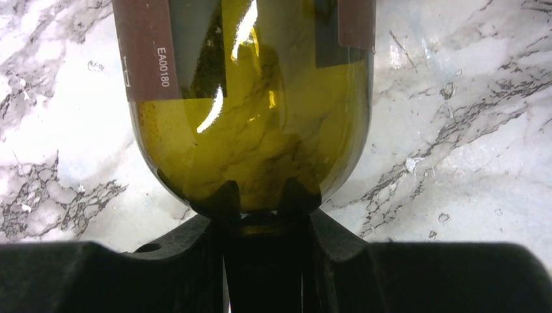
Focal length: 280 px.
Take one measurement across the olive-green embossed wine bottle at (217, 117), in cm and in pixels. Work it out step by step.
Actual span: about 7.8 cm
Endpoints: (131, 117), (369, 117)
Span in the image = 369 - 131 = 238 px
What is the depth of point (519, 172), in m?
0.15
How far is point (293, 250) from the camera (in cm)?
10.3
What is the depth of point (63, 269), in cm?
3.4
